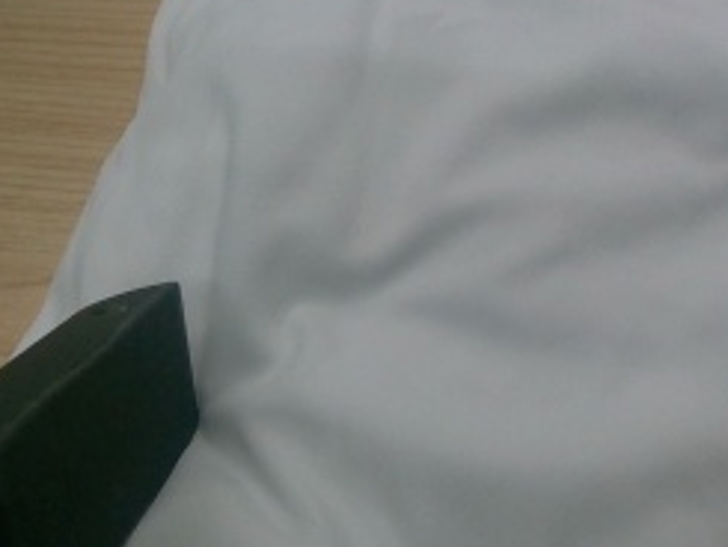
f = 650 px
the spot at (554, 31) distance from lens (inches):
4.3
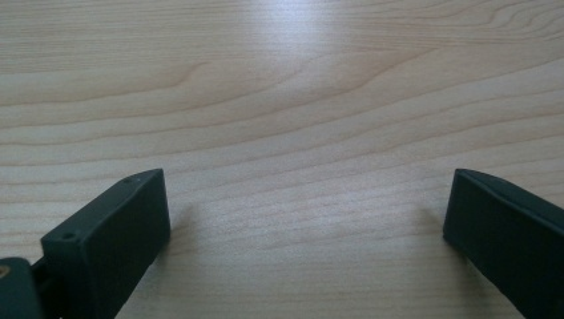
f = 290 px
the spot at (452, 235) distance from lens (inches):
3.6
